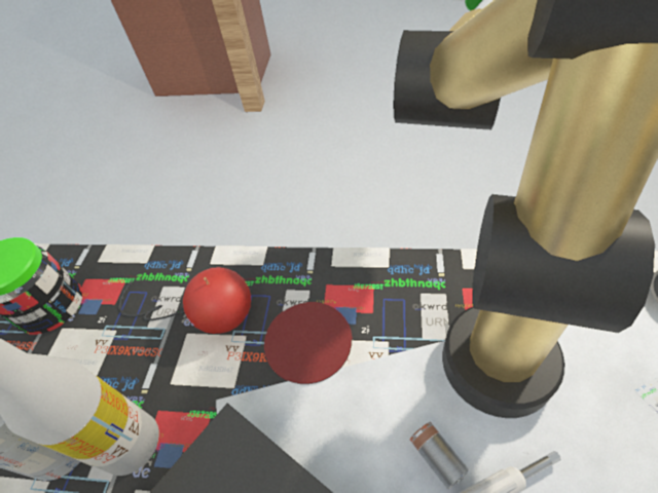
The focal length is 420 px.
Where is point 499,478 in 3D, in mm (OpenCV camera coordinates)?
(145, 197, 361)

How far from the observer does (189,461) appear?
37.1 cm

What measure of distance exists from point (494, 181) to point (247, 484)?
1.344 m

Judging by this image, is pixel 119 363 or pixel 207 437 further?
pixel 119 363

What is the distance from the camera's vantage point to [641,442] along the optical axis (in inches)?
15.16

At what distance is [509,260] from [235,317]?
30.0cm

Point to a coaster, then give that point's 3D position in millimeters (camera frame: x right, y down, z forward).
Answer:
(307, 343), at (-24, 108, 474)

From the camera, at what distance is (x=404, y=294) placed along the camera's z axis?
50.7cm

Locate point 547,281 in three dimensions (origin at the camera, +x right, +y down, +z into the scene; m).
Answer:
(0.137, 0.022, 0.266)

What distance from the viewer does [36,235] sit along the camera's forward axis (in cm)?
151.8

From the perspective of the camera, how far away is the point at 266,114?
72.81 inches

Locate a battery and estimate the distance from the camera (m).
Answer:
(439, 455), 0.372 m

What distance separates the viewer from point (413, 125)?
1.697 m

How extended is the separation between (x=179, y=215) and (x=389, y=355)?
1230 millimetres

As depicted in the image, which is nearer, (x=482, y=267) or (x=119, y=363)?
(x=482, y=267)

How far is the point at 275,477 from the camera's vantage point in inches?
14.04

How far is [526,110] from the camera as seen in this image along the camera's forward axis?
1687mm

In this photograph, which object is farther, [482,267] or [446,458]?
[446,458]

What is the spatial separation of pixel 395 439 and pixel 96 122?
6.725 ft
